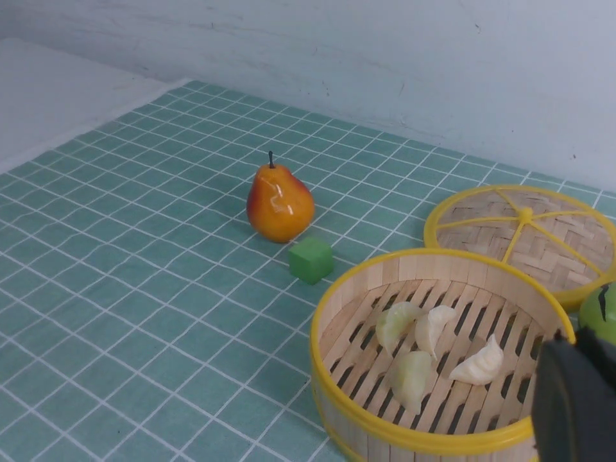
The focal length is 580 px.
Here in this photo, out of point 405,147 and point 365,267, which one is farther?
point 405,147

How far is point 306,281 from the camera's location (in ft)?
2.15

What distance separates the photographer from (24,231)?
815mm

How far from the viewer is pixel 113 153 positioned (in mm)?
986

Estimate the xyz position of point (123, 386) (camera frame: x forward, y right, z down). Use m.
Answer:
(0.563, -0.174, 0.148)

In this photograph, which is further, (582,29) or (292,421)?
(582,29)

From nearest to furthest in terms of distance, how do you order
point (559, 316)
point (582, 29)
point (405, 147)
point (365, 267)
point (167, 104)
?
point (559, 316) < point (365, 267) < point (582, 29) < point (405, 147) < point (167, 104)

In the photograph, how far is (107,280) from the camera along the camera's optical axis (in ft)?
2.31

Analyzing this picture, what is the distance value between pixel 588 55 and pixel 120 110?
0.82 m

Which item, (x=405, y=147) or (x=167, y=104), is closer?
(x=405, y=147)

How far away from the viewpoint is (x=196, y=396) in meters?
0.54

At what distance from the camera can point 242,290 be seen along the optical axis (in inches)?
25.99

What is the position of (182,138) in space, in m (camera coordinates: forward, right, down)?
(1.012, -0.213, -0.158)

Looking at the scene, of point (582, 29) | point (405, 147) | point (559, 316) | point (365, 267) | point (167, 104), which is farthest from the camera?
point (167, 104)

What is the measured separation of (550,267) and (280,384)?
0.30m

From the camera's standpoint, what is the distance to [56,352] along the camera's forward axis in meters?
0.61

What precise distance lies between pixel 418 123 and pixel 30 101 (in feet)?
2.56

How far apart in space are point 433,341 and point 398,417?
81 mm

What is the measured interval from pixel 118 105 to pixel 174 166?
0.30 metres

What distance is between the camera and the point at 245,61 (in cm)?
108.7

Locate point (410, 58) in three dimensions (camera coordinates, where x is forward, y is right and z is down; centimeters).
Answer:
(85.8, 15.1, -25.6)

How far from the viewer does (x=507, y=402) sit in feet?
1.49

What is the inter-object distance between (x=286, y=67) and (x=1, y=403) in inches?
27.23
